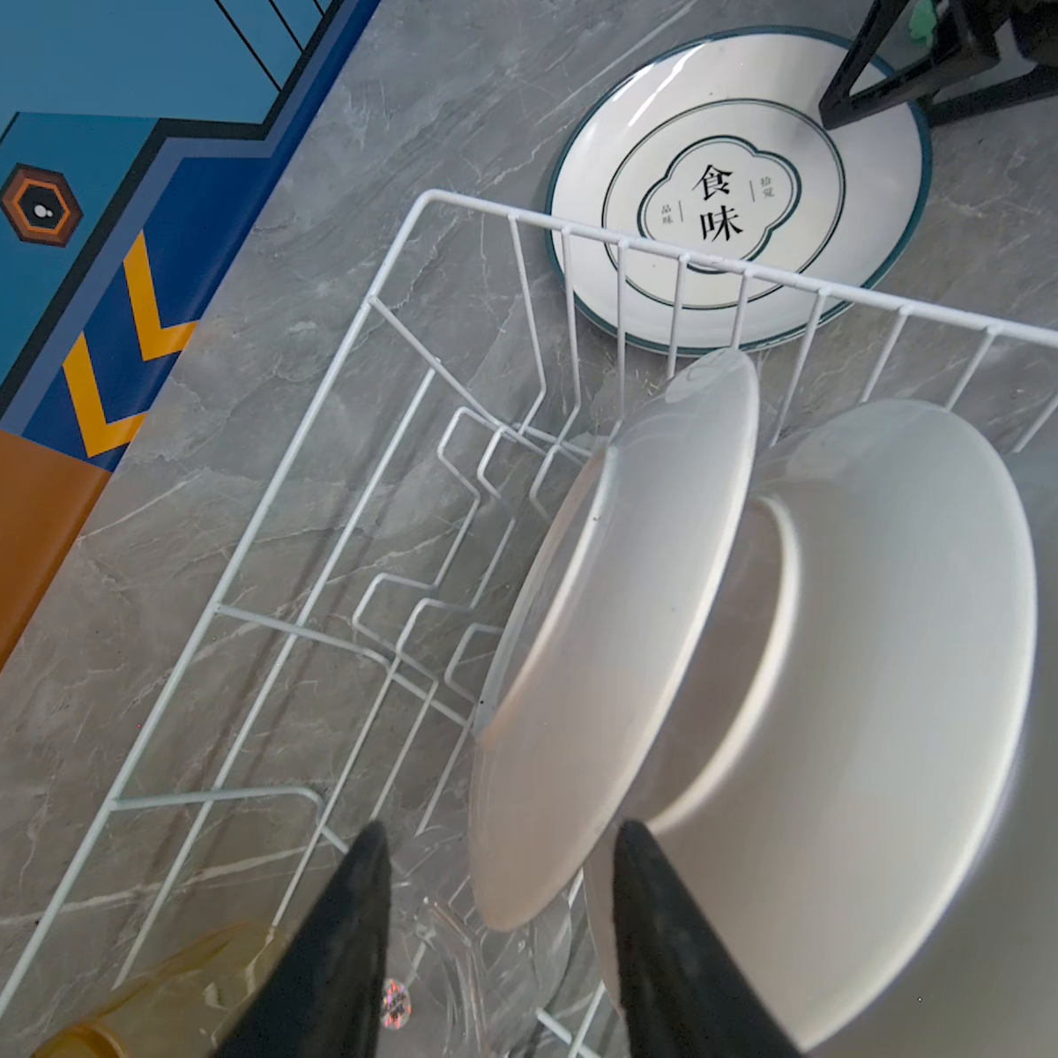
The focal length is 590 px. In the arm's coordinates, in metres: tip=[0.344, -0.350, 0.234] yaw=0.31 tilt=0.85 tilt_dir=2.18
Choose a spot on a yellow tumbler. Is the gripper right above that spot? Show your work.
Yellow tumbler: pixel (172, 999)
Spot straight below the gripper: (559, 825)
Error right in the image: about -0.193 m
Error up in the image: about -0.080 m
Image right, in the arm's axes = (cos(yaw), sin(yaw)) = (cos(0.31), sin(0.31)) = (0.952, 0.305)
Image up, in the arm's axes = (-sin(yaw), cos(yaw)) = (-0.305, 0.952)
Move = error right * image right + error up * image up = -0.193 * (0.952, 0.305) + (-0.080) * (-0.305, 0.952) = (-0.159, -0.135) m
Goal = tip + move = (0.344, -0.350) + (-0.159, -0.135) = (0.185, -0.485) m
Distance to move = sqrt((-0.159)^2 + (-0.135)^2) = 0.209 m
Lined up (within 0.02 m)? 0.209 >= 0.02, so no
